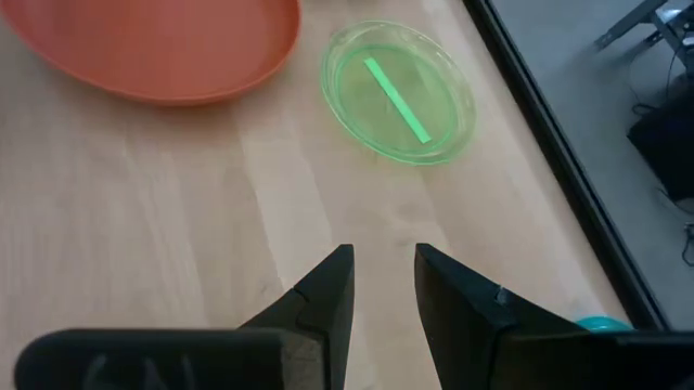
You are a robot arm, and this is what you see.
Operator: Suppose the image were accidentally flipped left-to-right. On which side of centre would the red-orange plate at (169, 52) then be, left or right?
Robot: Right
Operator: Hit the red-orange plate at (169, 52) from its left side, as seen in the image: would it move toward the picture's middle?
Robot: Yes
